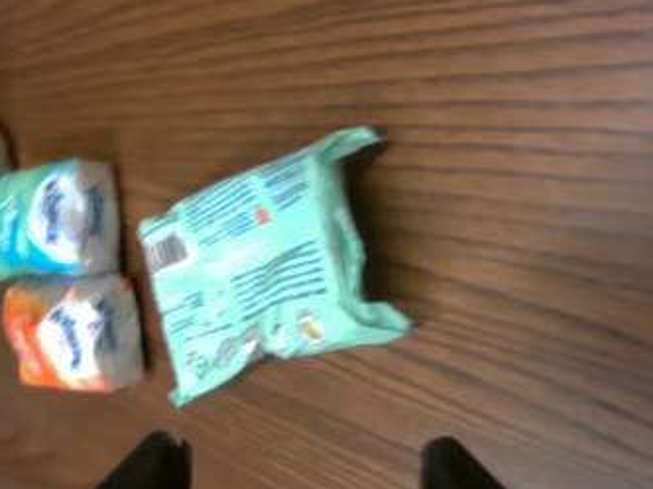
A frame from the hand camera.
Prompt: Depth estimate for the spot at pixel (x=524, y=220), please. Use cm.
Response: I'd estimate 19.7 cm.

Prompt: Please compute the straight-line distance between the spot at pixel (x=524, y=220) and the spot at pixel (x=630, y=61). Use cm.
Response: Roughly 5.4 cm.

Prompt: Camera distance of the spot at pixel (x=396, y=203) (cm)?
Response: 22.1 cm from the camera.

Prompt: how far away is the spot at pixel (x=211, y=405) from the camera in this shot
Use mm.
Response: Looks like 282 mm.

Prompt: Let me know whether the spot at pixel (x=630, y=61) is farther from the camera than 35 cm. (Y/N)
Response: N

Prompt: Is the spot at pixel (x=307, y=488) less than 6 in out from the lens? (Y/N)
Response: N

